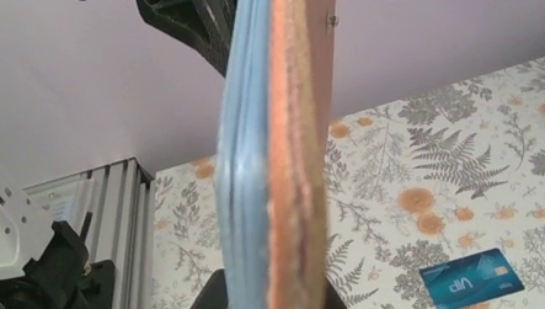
Please compare point column 540, row 252 and point column 345, row 172 and say which is nearer to the camera. point column 540, row 252
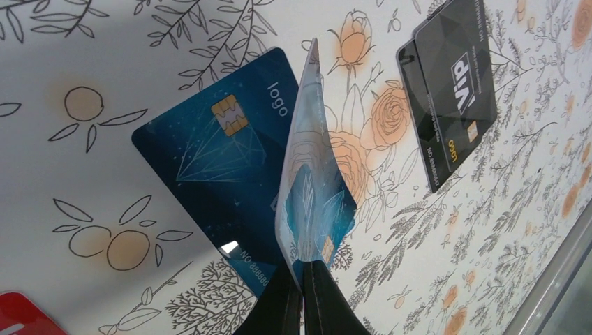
Please compare point column 405, row 239 and point column 251, row 320 and say which is nearer to the camera. point column 251, row 320
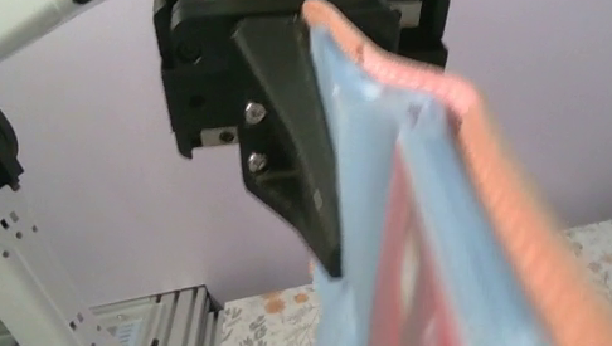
Please compare point column 11, row 40 and point column 579, row 198 and say which is nearer to the camera. point column 11, row 40
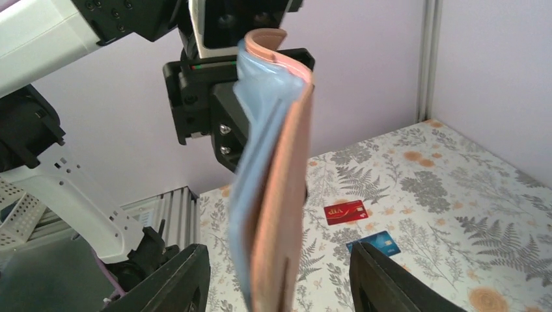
Please compare point column 461, row 89 and point column 179, row 264 and say which is nearer to the camera. point column 179, row 264
